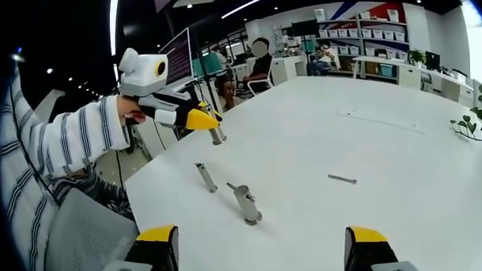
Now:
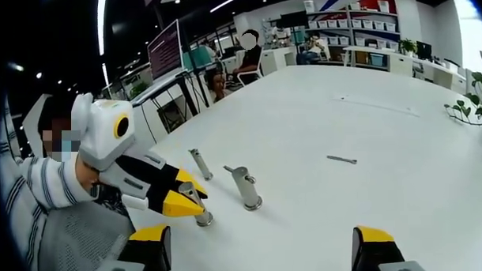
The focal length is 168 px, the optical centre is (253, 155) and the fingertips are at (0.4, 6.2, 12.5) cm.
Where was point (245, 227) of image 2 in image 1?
[244, 241]
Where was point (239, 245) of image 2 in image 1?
[237, 257]
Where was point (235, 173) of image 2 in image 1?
[236, 191]
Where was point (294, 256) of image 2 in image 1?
[288, 269]
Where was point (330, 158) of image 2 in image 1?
[331, 177]
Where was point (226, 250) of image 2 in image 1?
[225, 260]
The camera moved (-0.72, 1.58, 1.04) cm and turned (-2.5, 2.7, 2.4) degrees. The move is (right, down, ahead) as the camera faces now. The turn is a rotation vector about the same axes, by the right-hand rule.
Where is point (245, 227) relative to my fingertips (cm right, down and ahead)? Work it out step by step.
Same point in image 1: (244, 241)
Lens distortion: small
Without the rotation = (244, 241) rotated by (2.5, -2.7, -2.4) degrees = (240, 233)
Disparity in y = 233 − 227 = 6 px, too small to triangulate
Estimated depth ≈ 20.3 cm
Right of the camera ≈ -1.0 cm
Down from the camera ≈ 9.4 cm
From the fingertips = (right, down, depth) − fingertips = (-1.0, 9.4, 20.3) − (0.4, 6.2, 12.5) = (-1.4, 3.2, 7.8) cm
Would the fingertips close on that exact spot? no
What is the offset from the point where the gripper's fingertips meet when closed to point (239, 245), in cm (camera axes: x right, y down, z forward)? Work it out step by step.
Same point in image 1: (237, 257)
Lens distortion: too large to triangulate
Estimated depth ≈ 18.5 cm
Right of the camera ≈ -1.8 cm
Down from the camera ≈ 11.1 cm
From the fingertips = (right, down, depth) − fingertips = (-1.8, 11.1, 18.5) − (0.4, 6.2, 12.5) = (-2.2, 4.9, 6.0) cm
Would the fingertips close on that exact spot? no
